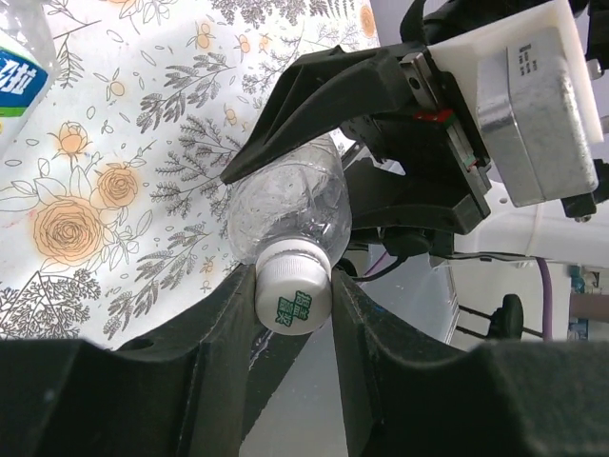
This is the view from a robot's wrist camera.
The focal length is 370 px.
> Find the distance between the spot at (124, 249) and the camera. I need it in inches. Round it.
about 10 inches
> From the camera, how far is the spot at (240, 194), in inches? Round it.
about 7 inches
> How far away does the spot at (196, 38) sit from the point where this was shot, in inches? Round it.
about 11 inches
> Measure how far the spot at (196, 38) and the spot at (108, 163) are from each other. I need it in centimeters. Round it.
about 13 centimeters
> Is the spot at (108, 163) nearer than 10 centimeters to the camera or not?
no
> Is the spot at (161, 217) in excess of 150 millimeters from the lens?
yes
